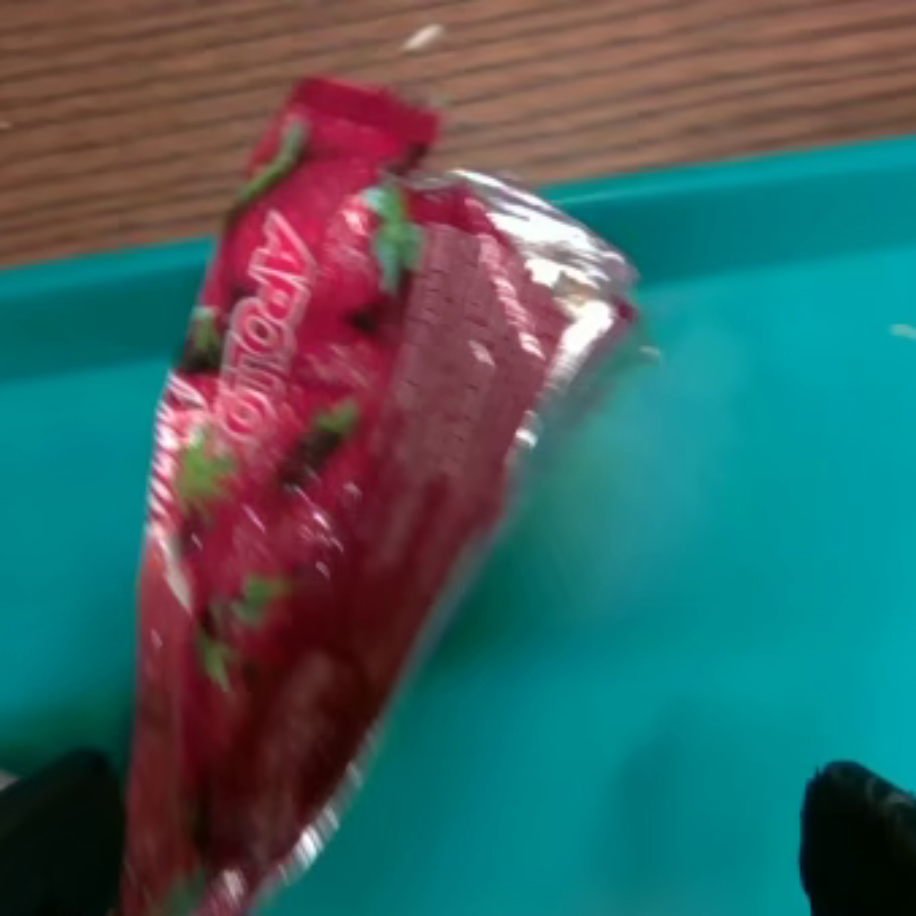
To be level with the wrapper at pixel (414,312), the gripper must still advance 0.047 m.
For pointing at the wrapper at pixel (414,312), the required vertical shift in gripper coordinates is up.
